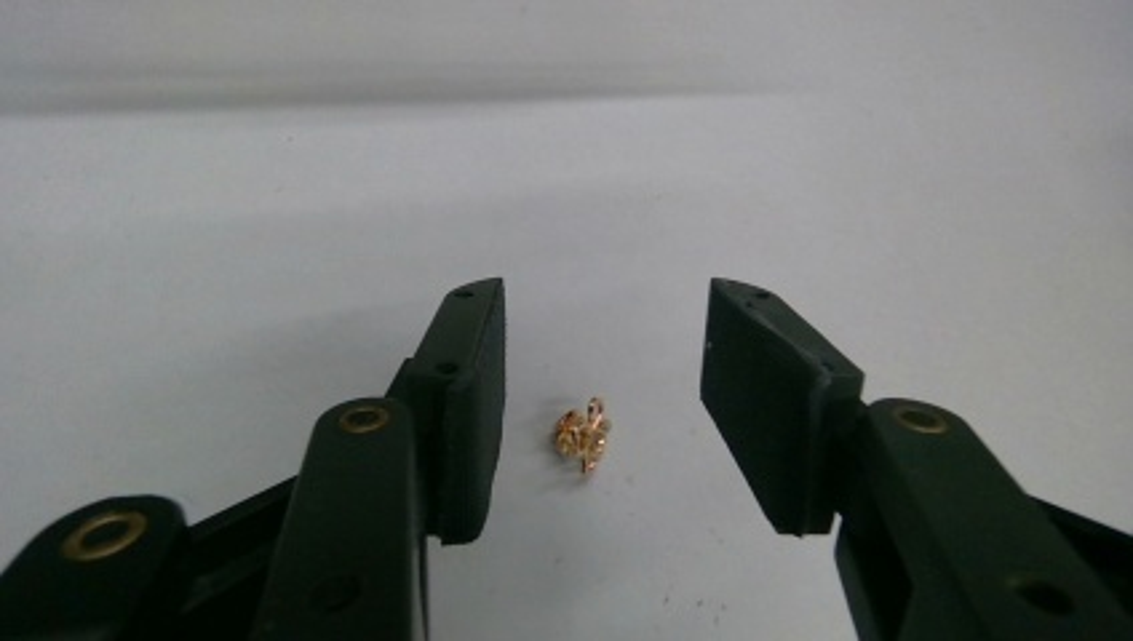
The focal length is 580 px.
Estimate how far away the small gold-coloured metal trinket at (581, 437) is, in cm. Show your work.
Real size ≈ 1.5 cm
Edges: (567, 457), (602, 410)
Apparent size = √((602 − 567)² + (457 − 410)²) = 59 px
Distance = focal length × real size / apparent size = 580 × 1.5 / 59 = 14.7 cm
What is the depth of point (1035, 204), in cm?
24.7
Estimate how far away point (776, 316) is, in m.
0.092
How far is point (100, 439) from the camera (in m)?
0.119
